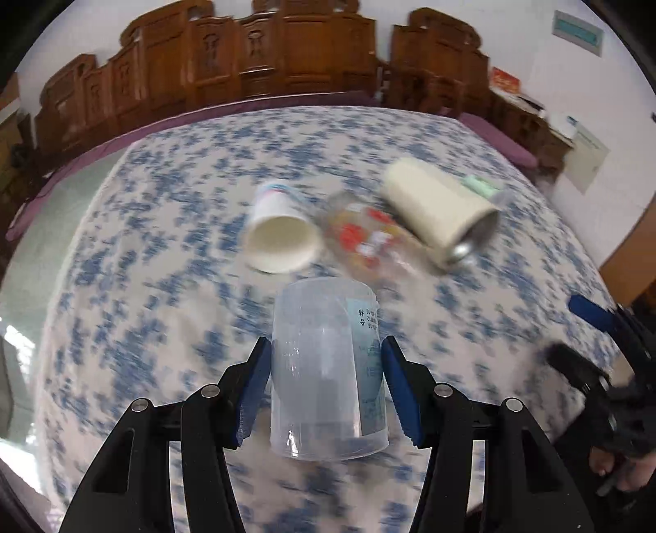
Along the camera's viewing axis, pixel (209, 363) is 19 centimetres out.
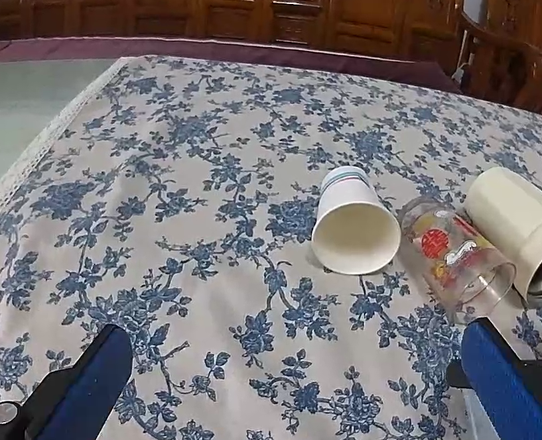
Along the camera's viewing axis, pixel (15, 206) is 35 centimetres out.
